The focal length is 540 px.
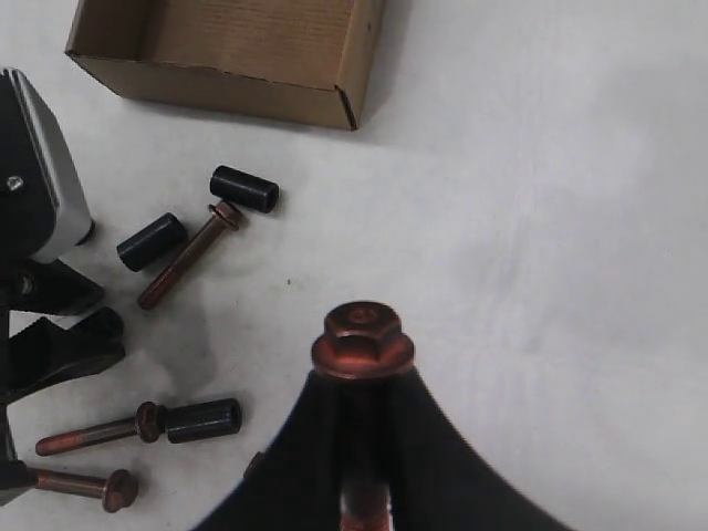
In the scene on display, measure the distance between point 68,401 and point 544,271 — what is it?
259 millimetres

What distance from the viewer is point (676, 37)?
0.948 feet

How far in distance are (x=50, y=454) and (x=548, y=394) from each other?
0.26 m

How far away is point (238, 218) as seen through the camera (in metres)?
0.29

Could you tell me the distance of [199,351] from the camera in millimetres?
289

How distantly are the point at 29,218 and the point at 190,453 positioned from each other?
15.8cm

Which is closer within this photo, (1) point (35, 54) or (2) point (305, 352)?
(2) point (305, 352)

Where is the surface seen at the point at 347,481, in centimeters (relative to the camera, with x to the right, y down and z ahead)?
(-0.2, 4.6, 10.4)

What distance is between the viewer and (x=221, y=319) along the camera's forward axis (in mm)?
290

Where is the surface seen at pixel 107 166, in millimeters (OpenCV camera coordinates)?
(-142, -43, 312)

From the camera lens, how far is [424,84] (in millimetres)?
299

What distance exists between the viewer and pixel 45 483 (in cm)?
27.8

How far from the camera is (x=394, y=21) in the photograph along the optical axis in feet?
1.01

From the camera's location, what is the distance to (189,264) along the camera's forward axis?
0.29 meters

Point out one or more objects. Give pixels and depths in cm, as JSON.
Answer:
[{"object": "bench", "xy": [553, 221], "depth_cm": 28.0}, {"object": "cardboard box", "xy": [211, 90], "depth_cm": 28.2}]

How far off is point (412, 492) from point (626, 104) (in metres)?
0.27
